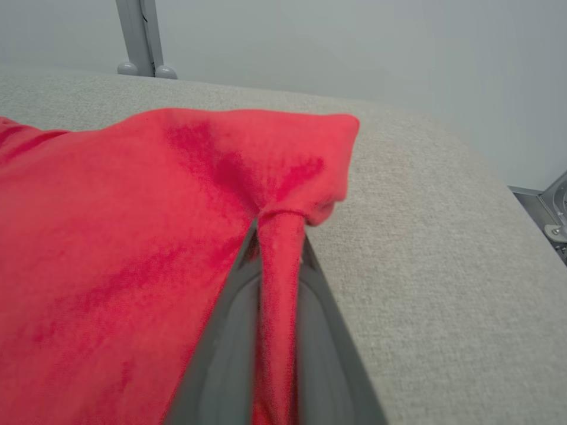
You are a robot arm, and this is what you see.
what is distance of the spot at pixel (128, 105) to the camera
around 0.228 metres

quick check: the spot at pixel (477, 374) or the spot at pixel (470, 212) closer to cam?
the spot at pixel (477, 374)

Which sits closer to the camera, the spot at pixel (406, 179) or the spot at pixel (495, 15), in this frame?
the spot at pixel (406, 179)

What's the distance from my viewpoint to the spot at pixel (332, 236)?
around 0.175 metres

